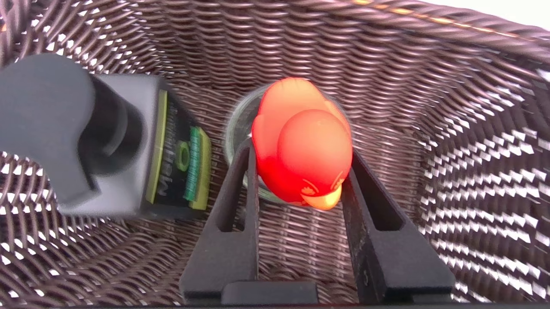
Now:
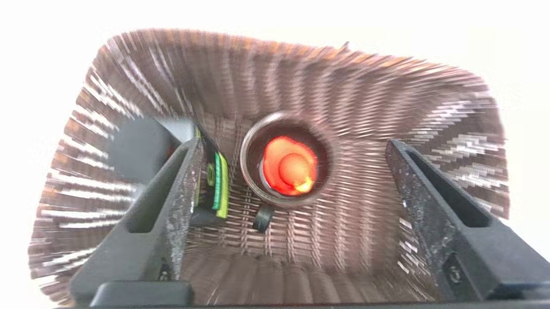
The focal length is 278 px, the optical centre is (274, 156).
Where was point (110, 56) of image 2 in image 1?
out of view
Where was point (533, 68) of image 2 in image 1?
out of view
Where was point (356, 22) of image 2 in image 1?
out of view
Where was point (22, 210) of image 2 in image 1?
out of view
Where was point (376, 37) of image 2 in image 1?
out of view
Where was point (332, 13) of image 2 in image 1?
out of view
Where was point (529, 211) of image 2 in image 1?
out of view
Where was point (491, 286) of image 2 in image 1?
on the gripper
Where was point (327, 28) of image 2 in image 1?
out of view
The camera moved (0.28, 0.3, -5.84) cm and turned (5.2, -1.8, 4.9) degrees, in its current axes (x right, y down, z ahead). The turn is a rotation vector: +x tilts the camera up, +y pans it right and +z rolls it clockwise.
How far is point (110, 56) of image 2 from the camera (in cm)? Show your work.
Match in image 1: out of view, so can't triangulate
Depth ≈ 22.4 cm
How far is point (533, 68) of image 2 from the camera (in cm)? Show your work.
Match in image 1: out of view, so can't triangulate
Depth ≈ 33.3 cm
